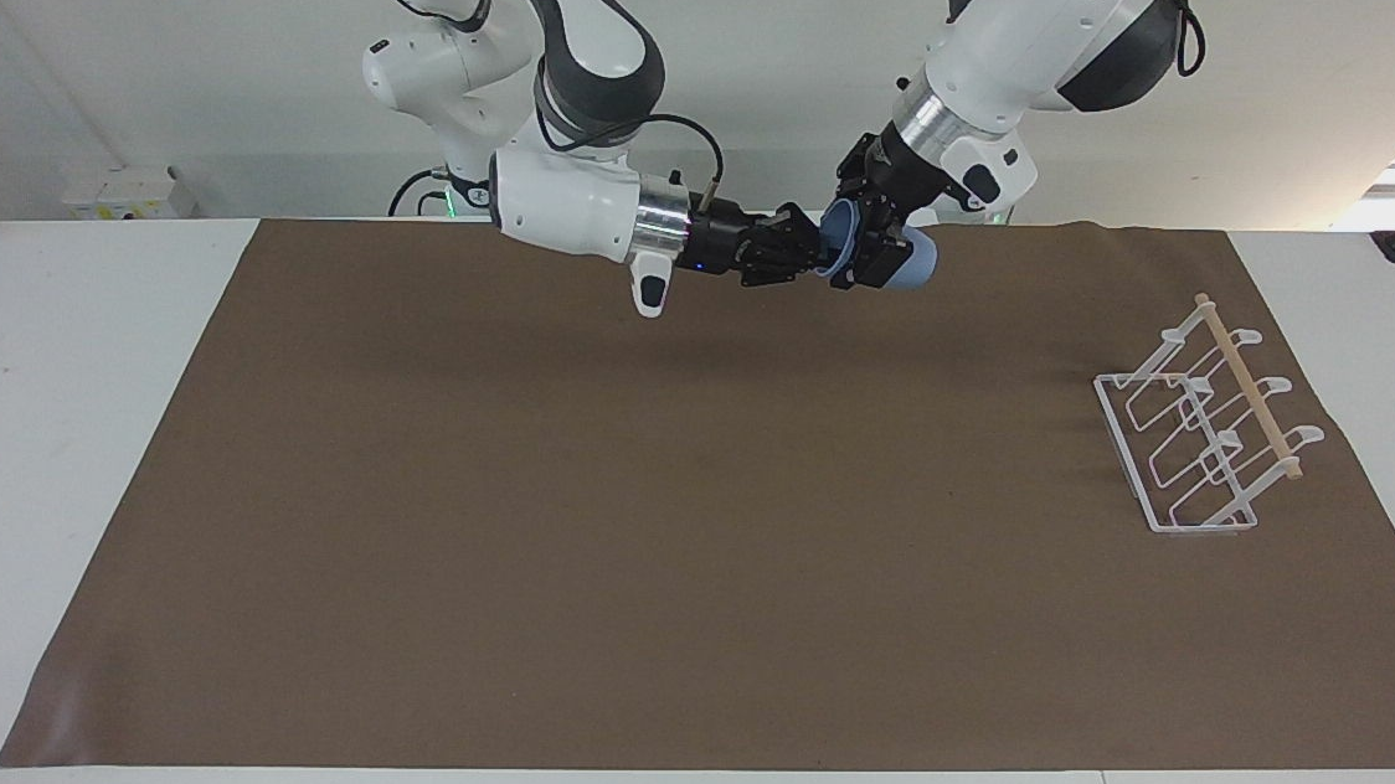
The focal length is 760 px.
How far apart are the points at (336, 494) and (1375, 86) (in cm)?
235.6
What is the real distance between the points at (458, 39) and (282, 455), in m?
0.619
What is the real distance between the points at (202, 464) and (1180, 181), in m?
2.257
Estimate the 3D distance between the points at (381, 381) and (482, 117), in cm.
44.3
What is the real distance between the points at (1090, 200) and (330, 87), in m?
1.904
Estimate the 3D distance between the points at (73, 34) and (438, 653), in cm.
161.3
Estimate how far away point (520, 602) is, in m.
0.880
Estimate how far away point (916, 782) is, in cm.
77.7
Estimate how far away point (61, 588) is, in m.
0.877
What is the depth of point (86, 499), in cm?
94.1
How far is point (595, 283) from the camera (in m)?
1.166
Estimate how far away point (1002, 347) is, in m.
1.101
